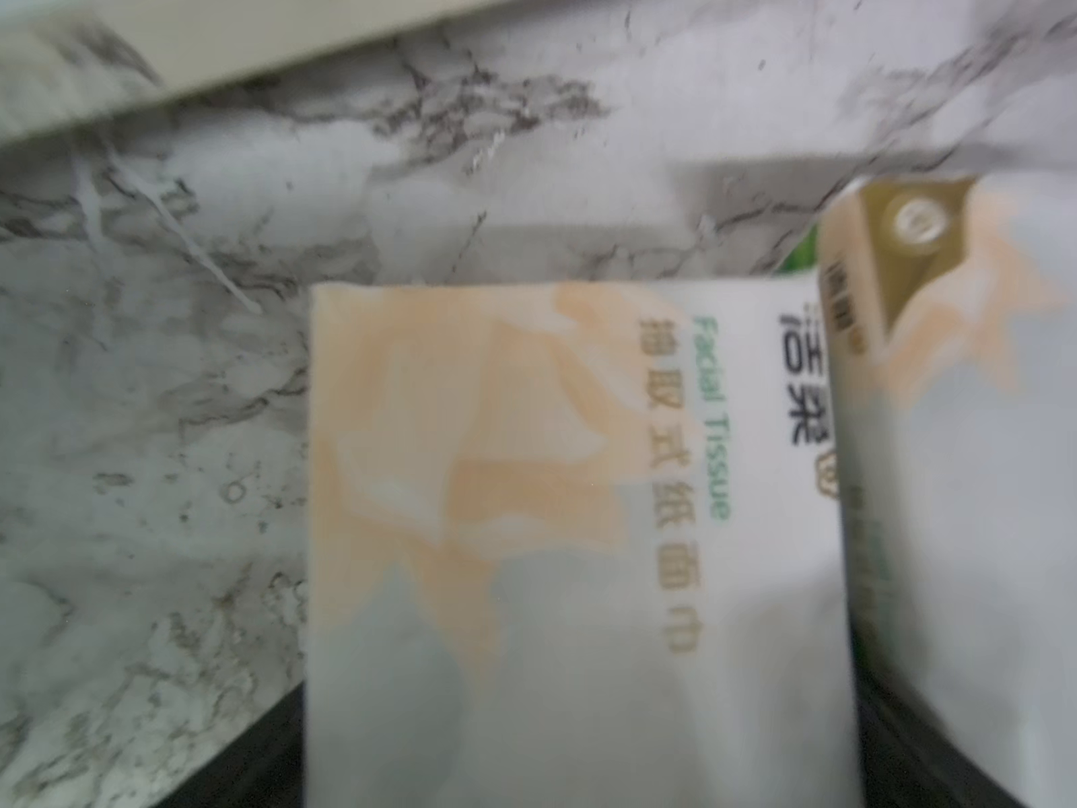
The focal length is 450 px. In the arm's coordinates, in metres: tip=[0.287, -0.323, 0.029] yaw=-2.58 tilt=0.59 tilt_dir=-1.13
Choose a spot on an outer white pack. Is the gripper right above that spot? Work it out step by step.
Outer white pack: pixel (1017, 295)
Spot straight below the gripper: (573, 634)
Offset right in the picture ≈ 0.063 m
Offset up in the picture ≈ 0.062 m
Picture right, in the arm's axes = (cos(yaw), sin(yaw)) = (cos(-2.58), sin(-2.58)) = (-0.846, -0.533)
Picture up, in the arm's axes = (-sin(yaw), cos(yaw)) = (0.533, -0.846)
Move = offset right × picture right + offset up × picture up = 0.063 × (-0.846, -0.533) + 0.062 × (0.533, -0.846) = (-0.020, -0.086) m
Target = tip + move = (0.287, -0.323) + (-0.020, -0.086) = (0.267, -0.409) m
Distance to move = √((-0.020)² + (-0.086)²) = 0.088 m
Lined up (within 0.02 m)? 0.088 ≥ 0.02, so no
